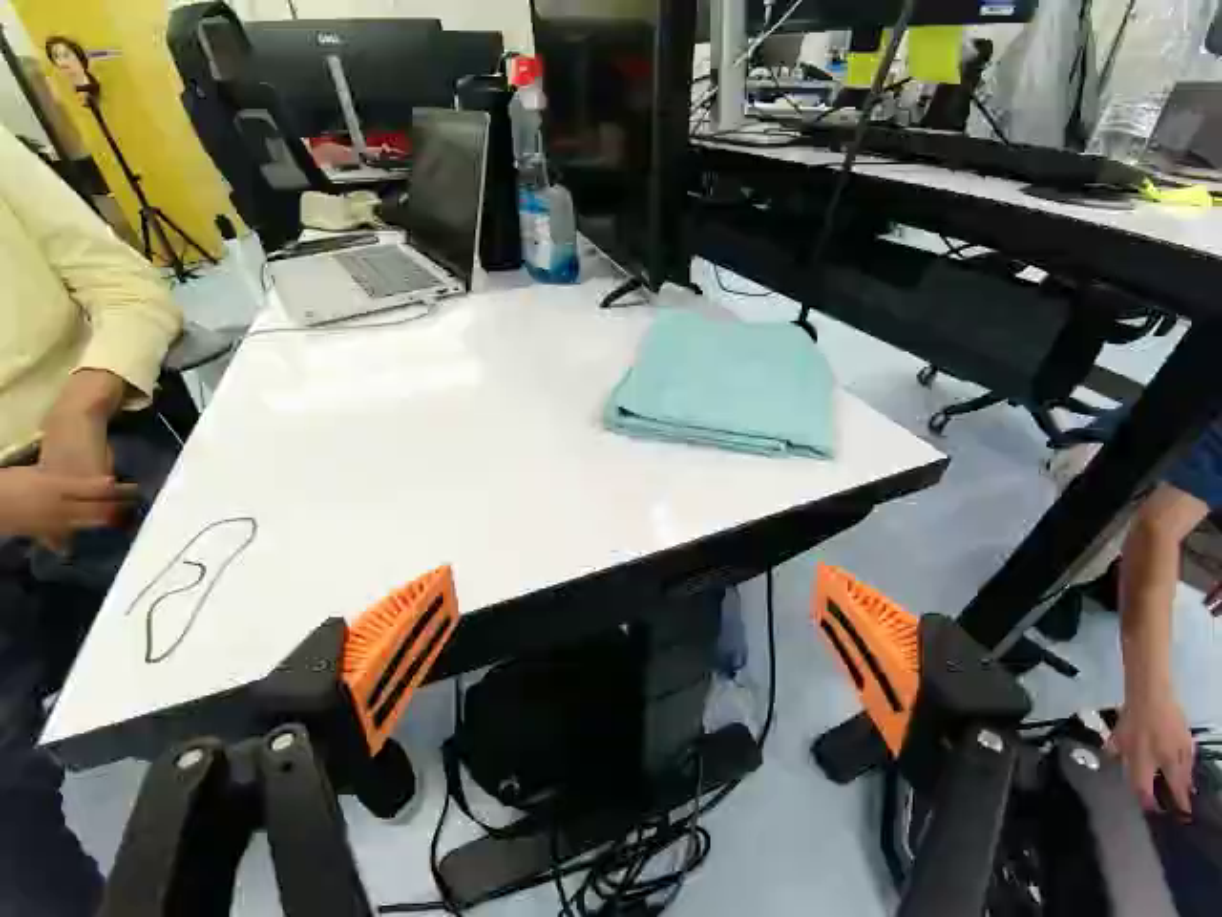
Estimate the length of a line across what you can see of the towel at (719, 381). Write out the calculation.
Real size ≈ 18.9 cm
Endpoints: (627, 370), (830, 396)
Size in pixels = sqrt((830 - 627)^2 + (396 - 370)^2) = 205 px
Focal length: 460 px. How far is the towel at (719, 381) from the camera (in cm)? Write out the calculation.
Distance = focal length * real size / size in pixels = 460 * 18.9 / 205 = 42.4 cm
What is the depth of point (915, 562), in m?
1.26
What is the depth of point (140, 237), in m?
3.20
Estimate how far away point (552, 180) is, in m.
0.65
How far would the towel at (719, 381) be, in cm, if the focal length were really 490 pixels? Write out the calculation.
Distance = focal length * real size / size in pixels = 490 * 18.9 / 205 = 45.2 cm
